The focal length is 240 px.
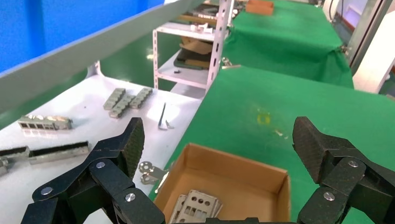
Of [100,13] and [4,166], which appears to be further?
[4,166]

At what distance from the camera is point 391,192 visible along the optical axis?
9.3 cm

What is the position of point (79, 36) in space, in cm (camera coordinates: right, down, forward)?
(-8.4, -5.4, 16.8)

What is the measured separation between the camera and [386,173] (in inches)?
3.92

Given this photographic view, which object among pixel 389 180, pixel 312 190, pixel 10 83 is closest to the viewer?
pixel 389 180

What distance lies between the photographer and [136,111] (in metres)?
0.75

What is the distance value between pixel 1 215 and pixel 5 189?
6.3 cm

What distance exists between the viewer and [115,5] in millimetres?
190

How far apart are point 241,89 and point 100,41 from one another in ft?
1.84

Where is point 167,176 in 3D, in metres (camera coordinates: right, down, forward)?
(-0.048, 0.102, 0.377)

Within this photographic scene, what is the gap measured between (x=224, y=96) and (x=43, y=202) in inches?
23.43

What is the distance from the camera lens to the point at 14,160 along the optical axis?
55.0 centimetres

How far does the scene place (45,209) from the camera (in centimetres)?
8.5

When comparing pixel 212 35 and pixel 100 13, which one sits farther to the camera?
pixel 212 35

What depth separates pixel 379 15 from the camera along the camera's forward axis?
58.11 inches

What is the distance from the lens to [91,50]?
179mm

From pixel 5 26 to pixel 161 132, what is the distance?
0.58 m
